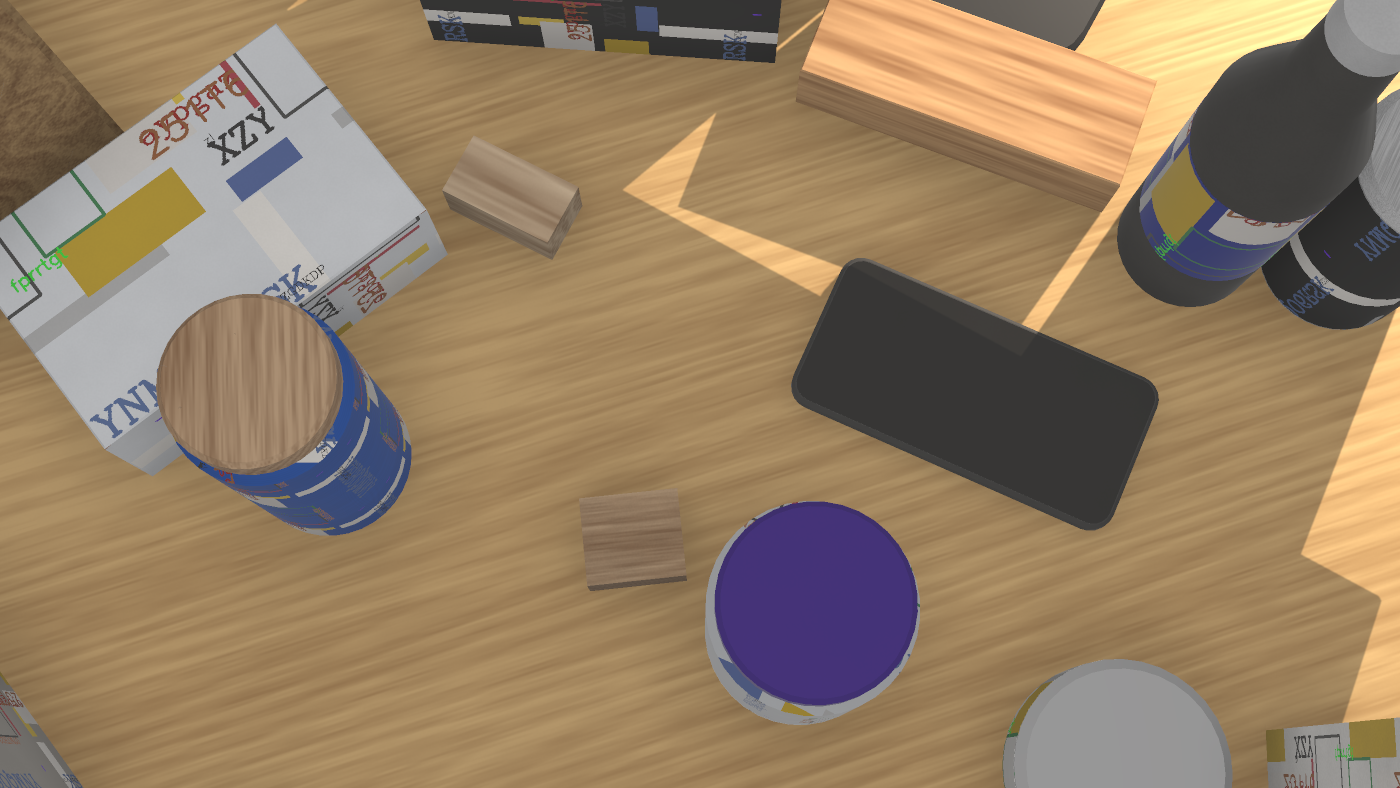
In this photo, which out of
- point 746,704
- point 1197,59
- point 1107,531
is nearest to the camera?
point 746,704

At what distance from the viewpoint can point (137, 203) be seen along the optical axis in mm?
693

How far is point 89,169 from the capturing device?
696 mm

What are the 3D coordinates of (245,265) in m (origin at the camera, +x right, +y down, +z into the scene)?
(-0.180, -0.051, 0.687)

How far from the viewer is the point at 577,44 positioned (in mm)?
767

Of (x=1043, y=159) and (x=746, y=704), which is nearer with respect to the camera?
(x=746, y=704)

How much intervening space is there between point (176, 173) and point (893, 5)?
30.6cm

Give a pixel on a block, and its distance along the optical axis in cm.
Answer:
[512,197], 73.2 cm

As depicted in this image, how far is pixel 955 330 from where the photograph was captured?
2.417 feet

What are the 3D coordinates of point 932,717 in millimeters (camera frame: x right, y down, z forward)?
(95, 132, 709)

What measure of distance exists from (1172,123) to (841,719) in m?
0.30

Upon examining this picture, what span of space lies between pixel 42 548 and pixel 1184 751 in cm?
47.2

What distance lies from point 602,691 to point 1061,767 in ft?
0.61

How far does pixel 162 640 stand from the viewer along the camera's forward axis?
0.72 meters

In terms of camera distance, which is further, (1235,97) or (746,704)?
(746,704)

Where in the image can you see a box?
(205, 234)

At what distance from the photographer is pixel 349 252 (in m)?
0.69

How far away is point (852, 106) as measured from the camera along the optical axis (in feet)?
2.46

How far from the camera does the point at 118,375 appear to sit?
677 mm
